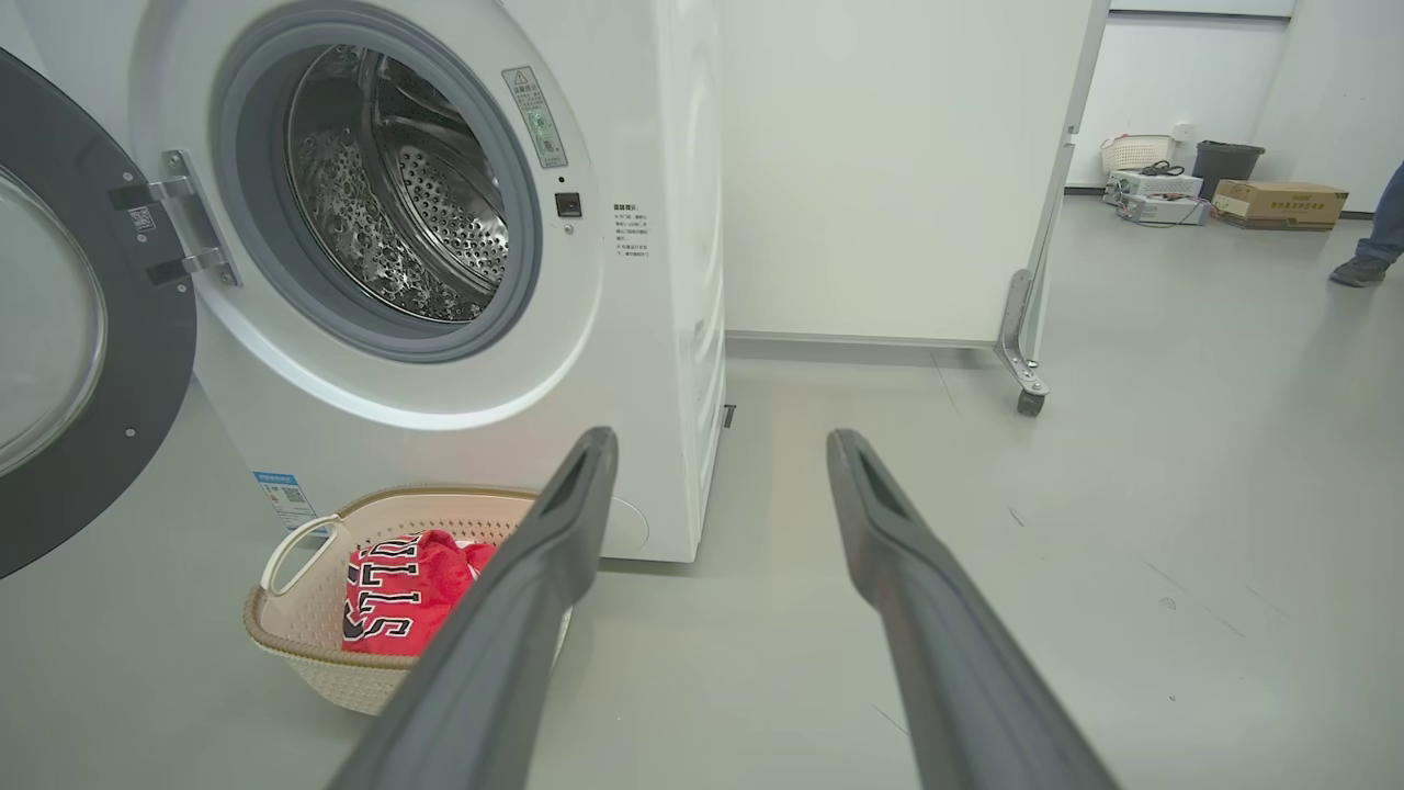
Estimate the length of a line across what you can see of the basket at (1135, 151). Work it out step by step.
Actual size ≈ 36.3 cm
Endpoints: (1101, 156), (1172, 146)
Apparent size = √((1172 - 1101)² + (156 - 146)²) = 72 px
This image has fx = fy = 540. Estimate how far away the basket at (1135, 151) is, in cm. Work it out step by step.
Distance from the camera = focal length · actual size / apparent size = 540 · 36.3 / 72 = 272.2 cm
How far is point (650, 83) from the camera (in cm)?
42.4
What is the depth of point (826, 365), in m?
1.263
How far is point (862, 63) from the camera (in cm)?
91.4
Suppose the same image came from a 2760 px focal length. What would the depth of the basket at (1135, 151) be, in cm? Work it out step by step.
Distance from the camera = focal length · actual size / apparent size = 2760 · 36.3 / 72 = 1391.5 cm
